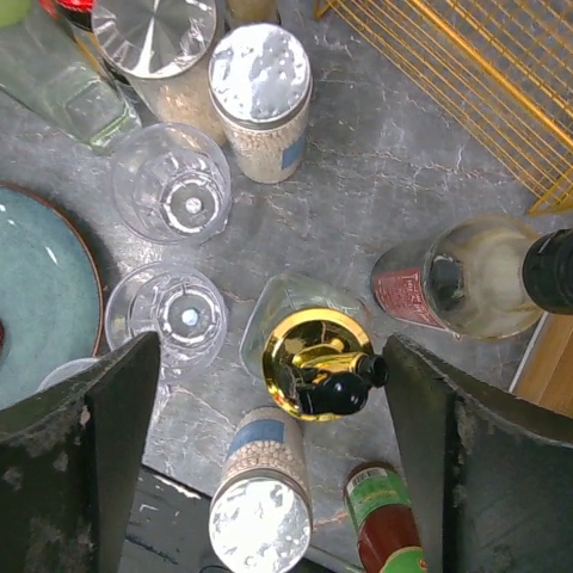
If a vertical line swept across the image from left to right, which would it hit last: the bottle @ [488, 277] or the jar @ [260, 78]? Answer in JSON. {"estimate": "the bottle"}
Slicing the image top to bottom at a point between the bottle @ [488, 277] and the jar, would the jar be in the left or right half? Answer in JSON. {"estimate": "left"}
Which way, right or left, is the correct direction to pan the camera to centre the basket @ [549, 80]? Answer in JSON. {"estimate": "right"}
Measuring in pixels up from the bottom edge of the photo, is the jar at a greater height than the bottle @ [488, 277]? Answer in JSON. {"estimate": "yes"}
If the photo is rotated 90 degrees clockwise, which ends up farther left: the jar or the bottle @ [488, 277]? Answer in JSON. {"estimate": "the bottle"}
